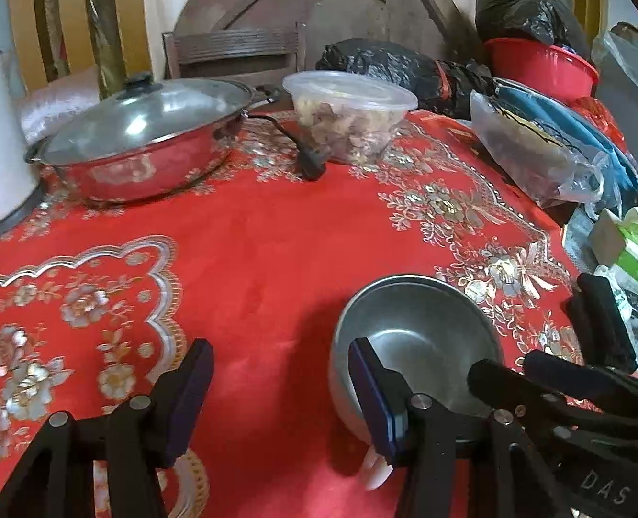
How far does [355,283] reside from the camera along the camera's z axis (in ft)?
0.74

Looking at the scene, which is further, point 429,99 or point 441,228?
point 429,99

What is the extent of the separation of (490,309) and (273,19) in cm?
94.9

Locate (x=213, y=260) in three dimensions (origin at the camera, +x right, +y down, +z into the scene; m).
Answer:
(-0.084, 0.001, 0.225)

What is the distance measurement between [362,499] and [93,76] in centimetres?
100.2

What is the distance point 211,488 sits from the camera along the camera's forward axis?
115 mm

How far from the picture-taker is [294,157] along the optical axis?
0.35 meters

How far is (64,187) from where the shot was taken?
11.49 inches

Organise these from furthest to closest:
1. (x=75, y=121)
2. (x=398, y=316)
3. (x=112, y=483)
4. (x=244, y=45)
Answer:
(x=244, y=45)
(x=75, y=121)
(x=398, y=316)
(x=112, y=483)

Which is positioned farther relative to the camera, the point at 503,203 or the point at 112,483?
the point at 503,203

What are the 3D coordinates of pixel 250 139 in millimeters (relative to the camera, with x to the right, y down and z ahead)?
(-92, -168, 381)

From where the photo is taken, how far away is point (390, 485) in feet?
0.41

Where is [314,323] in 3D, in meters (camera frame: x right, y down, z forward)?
(-0.003, 0.043, 0.197)

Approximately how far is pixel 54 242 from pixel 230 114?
0.23 meters

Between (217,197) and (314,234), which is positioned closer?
(314,234)

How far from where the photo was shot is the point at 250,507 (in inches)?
4.39

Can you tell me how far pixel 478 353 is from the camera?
0.15m

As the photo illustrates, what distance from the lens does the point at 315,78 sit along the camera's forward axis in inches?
13.27

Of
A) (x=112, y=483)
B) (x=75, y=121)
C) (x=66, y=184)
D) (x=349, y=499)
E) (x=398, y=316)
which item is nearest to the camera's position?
(x=112, y=483)

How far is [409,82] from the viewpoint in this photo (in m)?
0.59

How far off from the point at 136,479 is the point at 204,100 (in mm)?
404

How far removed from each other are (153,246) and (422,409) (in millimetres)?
241

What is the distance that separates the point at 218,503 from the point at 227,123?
0.31 metres
